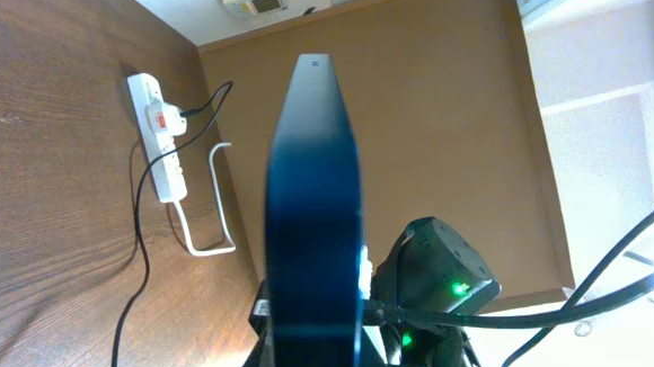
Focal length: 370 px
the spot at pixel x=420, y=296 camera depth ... 25.0 centimeters
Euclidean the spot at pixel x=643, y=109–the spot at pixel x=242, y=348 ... 259.7 centimeters
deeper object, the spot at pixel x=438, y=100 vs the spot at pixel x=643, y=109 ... The spot at pixel x=643, y=109
